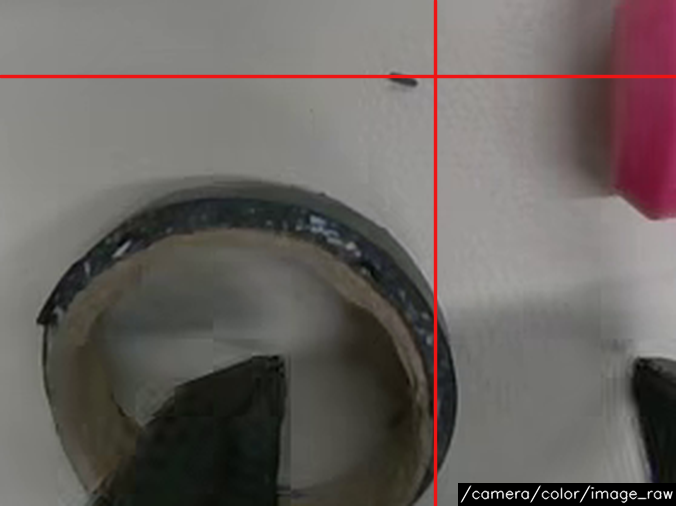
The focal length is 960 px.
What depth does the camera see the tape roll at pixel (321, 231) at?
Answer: 0.089m
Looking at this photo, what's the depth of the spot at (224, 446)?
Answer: 0.074m
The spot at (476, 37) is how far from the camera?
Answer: 0.087m
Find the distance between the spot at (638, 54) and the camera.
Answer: 0.081m
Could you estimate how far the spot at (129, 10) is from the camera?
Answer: 0.088m
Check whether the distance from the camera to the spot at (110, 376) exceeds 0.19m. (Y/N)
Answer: N
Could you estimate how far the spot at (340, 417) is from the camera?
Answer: 0.103m
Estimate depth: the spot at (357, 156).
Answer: 0.091m
